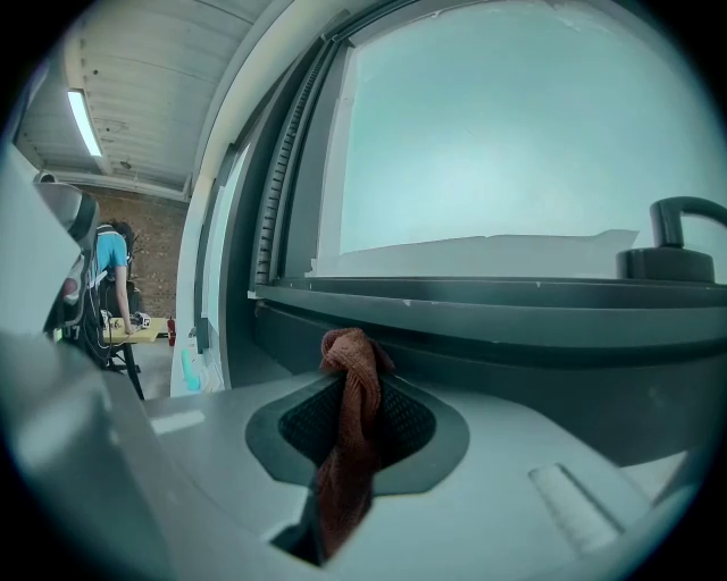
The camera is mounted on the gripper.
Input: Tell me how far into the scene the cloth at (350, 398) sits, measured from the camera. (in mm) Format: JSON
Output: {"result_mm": 90}
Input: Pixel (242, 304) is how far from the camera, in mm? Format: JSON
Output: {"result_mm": 211}
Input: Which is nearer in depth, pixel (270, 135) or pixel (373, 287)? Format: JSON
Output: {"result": "pixel (373, 287)"}
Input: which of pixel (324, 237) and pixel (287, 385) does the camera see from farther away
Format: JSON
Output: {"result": "pixel (324, 237)"}
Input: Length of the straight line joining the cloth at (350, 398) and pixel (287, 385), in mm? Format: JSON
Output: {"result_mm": 39}
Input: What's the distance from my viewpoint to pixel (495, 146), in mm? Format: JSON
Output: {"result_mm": 115}
